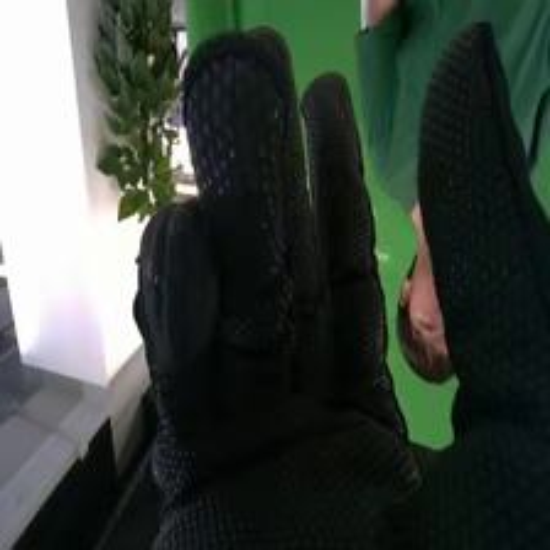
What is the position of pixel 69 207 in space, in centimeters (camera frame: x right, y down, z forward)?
(-178.2, -31.8, 236.0)

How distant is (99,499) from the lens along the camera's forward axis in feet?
8.99

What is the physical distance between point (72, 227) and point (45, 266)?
0.37 m

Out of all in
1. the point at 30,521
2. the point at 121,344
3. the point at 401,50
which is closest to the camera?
the point at 401,50

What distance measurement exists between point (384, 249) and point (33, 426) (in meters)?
3.08

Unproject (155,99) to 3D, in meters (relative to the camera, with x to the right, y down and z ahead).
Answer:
(-1.113, -0.894, 2.523)

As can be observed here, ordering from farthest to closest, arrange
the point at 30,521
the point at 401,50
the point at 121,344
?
the point at 121,344, the point at 30,521, the point at 401,50

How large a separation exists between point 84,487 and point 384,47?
3.12 meters

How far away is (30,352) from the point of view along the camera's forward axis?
2.64 meters

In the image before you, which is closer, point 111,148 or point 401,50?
point 401,50

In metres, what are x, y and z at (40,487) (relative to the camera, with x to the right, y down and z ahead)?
(-1.900, 0.966, 2.206)

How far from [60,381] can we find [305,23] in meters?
2.98

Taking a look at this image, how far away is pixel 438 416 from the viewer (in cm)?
144.6

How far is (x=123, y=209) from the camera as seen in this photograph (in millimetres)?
2630

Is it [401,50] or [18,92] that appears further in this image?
[18,92]

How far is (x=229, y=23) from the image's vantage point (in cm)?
123.3

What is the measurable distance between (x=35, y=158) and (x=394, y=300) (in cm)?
284.5

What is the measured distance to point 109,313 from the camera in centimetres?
266.2

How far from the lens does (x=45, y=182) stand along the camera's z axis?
234.1 centimetres

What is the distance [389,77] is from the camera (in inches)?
29.03

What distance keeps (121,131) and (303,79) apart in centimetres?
201.0

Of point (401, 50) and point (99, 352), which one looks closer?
point (401, 50)

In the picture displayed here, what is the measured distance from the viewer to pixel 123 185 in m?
2.60
